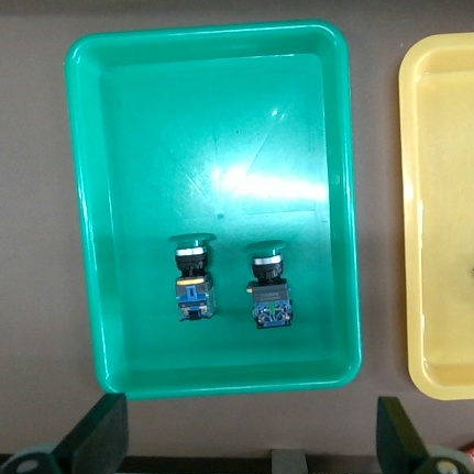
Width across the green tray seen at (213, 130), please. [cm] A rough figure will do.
Approximately 25 centimeters.
